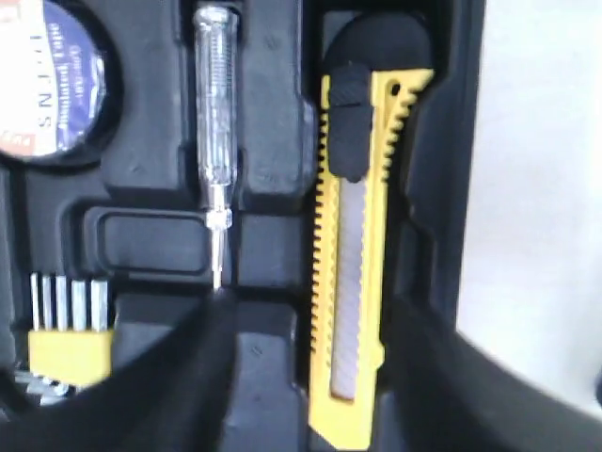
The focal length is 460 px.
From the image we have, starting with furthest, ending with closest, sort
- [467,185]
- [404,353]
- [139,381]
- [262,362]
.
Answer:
[262,362], [467,185], [404,353], [139,381]

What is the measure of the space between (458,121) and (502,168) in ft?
0.121

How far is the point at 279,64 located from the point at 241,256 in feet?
0.235

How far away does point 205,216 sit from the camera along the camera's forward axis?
17.4 cm

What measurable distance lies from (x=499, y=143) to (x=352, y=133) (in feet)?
0.180

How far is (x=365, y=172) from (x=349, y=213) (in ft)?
0.049

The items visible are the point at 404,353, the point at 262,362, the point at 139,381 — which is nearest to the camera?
the point at 139,381

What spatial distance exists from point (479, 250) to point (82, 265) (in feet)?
0.493

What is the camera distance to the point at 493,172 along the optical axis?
0.167 meters

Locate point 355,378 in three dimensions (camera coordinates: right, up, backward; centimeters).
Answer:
(1.9, -6.0, -16.3)

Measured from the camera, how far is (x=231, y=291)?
0.177m

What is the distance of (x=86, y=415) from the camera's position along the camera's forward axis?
0.061 metres

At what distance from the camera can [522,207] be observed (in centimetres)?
16.8

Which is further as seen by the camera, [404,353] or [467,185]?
[467,185]

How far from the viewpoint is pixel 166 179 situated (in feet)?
0.517

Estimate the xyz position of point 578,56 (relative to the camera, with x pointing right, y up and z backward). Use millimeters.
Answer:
(93, 51, -157)

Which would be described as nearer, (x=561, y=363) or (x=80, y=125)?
(x=80, y=125)

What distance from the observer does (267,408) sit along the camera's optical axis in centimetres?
16.9

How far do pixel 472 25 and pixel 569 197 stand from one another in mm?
73

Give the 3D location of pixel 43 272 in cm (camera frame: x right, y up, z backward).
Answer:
(-9.7, -2.5, -17.7)

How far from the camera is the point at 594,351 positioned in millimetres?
174

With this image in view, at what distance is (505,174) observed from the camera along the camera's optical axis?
0.167 meters

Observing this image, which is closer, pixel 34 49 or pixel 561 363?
pixel 34 49
